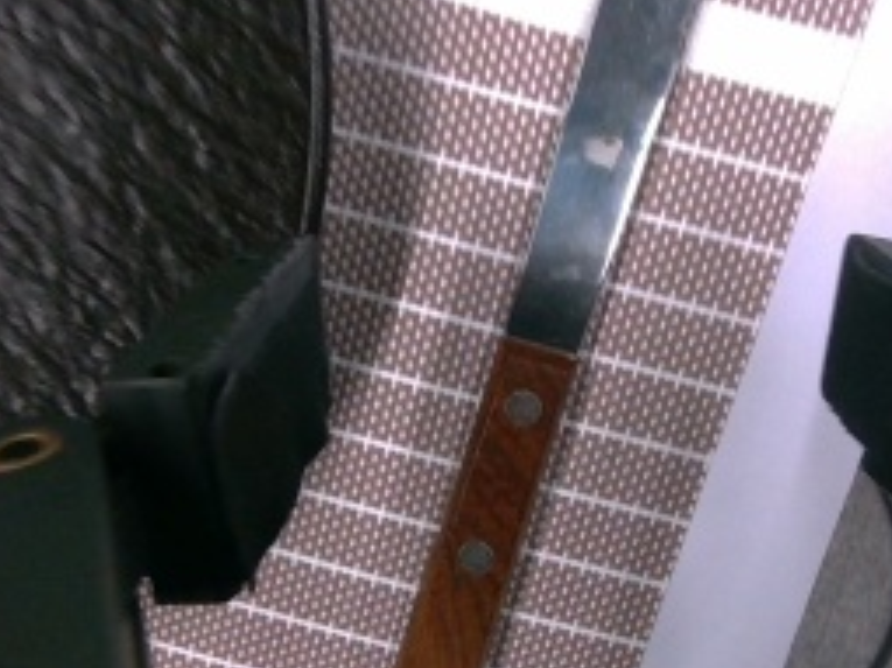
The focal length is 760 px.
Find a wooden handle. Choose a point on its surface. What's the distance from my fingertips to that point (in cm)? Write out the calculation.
Where the fingertips would meet: pixel (592, 328), depth ≈ 11.2 cm
Wooden handle: pixel (477, 550), depth ≈ 13.5 cm
Forward = object depth − fingertip depth = 13.5 − 11.2 = 2.3 cm
Right of the fingertips ≈ -1.8 cm
Down from the fingertips ≈ 4.0 cm
Distance = √(forward² + right² + down²) = √(2.3² + (-1.8)² + 4.0²) = 5.0 cm
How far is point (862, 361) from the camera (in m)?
0.097
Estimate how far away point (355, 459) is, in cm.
13.6
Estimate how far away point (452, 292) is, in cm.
13.0
